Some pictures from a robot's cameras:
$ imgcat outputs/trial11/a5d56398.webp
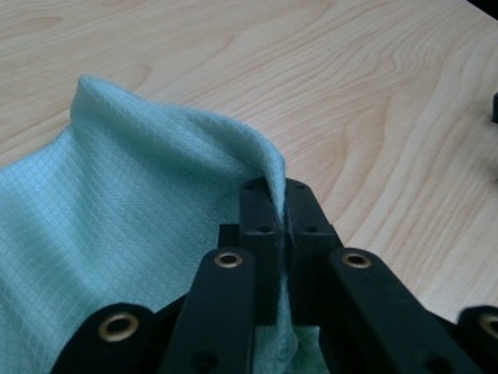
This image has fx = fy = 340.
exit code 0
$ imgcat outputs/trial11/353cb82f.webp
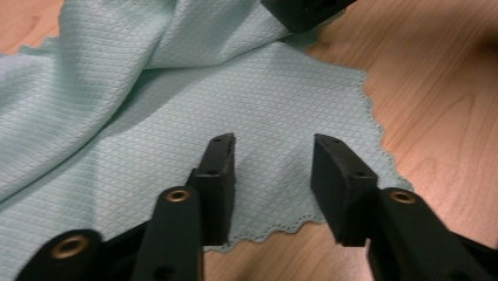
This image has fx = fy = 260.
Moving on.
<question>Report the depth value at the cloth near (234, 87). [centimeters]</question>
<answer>13.4 centimeters</answer>
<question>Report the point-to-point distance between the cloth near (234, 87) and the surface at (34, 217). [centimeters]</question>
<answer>10.4 centimeters</answer>
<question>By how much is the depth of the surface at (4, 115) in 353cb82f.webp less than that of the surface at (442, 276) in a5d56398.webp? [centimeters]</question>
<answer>3.7 centimeters</answer>
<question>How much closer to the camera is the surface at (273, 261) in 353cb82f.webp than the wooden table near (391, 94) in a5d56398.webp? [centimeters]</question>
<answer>13.5 centimeters</answer>
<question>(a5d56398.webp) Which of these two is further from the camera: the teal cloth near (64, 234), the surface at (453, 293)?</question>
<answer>the surface at (453, 293)</answer>
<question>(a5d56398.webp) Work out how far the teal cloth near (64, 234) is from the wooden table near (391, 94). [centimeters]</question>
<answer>21.4 centimeters</answer>
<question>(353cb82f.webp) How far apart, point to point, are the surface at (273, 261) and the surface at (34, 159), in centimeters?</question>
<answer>11.5 centimeters</answer>
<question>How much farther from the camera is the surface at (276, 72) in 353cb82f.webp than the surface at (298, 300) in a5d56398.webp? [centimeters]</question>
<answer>5.8 centimeters</answer>
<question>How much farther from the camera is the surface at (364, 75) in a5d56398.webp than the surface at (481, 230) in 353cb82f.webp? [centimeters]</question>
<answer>13.5 centimeters</answer>
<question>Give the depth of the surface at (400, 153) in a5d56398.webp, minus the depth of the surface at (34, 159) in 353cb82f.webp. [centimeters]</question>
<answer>8.7 centimeters</answer>
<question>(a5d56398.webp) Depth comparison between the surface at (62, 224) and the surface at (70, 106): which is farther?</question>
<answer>the surface at (70, 106)</answer>
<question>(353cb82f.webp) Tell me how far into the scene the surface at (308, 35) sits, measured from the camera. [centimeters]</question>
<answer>15.1 centimeters</answer>
